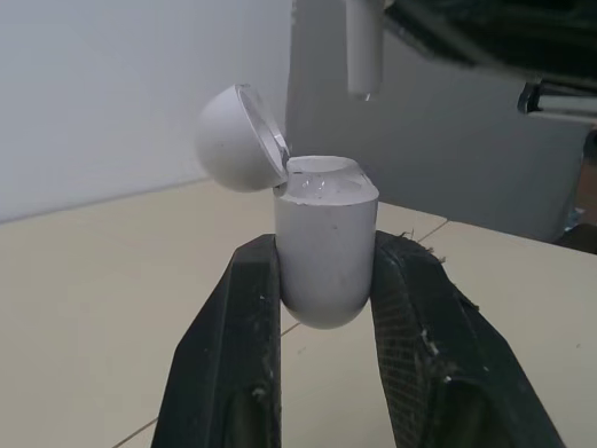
the case @ (322, 243) camera distance ... 3 inches
the lid @ (240, 154) → the spot at pixel (135, 430) length ... 9 inches
the spot at pixel (281, 186) to the spot at pixel (336, 312) dist ... 1 inch
estimated depth of the lid @ (240, 154) ... 3 inches
camera proximity the spot at pixel (436, 281) vs the spot at pixel (135, 430) ... the spot at pixel (436, 281)
the spot at pixel (336, 312) distance from lens ... 3 inches
the spot at pixel (281, 186) depth value ... 3 inches
the spot at pixel (269, 258) depth value ... 3 inches
